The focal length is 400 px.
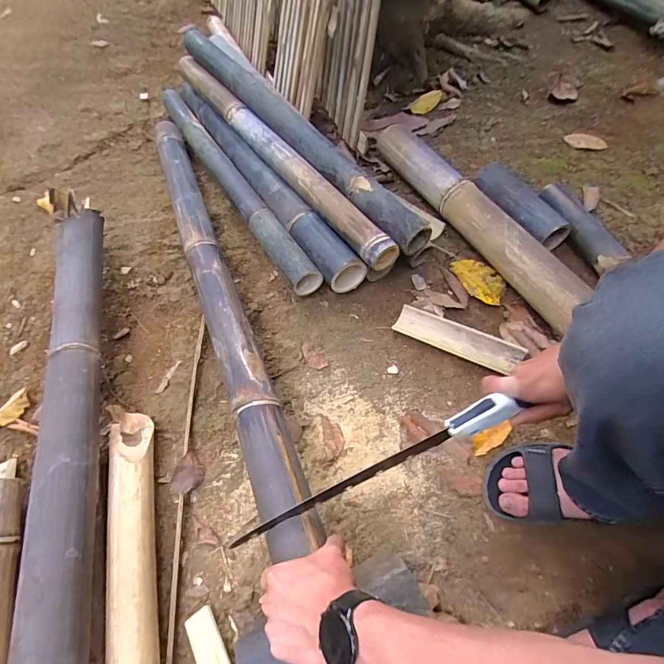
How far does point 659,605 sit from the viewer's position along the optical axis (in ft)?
1.456

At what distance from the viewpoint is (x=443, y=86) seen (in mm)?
1135

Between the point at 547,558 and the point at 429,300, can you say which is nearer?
the point at 547,558

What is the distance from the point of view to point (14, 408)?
0.724m

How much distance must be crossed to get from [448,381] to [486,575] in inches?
11.46

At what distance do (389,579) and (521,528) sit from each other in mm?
229

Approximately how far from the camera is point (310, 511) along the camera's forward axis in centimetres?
46.7

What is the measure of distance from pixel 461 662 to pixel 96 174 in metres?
1.304

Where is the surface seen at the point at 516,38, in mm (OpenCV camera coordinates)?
(539, -859, 1176)

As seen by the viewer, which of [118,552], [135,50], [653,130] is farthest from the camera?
[135,50]

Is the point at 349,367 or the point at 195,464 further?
the point at 349,367

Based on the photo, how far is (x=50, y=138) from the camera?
3.986 ft

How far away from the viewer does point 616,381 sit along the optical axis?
0.248 m

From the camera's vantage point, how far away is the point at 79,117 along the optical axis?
1277 millimetres

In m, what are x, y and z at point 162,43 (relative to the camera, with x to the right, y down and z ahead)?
(-0.625, -1.068, 1.485)

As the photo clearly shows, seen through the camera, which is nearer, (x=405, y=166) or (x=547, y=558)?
(x=547, y=558)

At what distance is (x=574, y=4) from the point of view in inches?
46.87

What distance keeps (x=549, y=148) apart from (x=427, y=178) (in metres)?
0.323

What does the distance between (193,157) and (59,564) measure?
3.171 feet

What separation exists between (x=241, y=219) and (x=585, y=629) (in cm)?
91.5

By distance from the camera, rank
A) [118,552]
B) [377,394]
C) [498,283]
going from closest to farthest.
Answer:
[118,552] → [377,394] → [498,283]

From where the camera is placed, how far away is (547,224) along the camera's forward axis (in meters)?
0.769

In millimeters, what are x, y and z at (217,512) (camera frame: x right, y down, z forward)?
(-176, 279, 619)
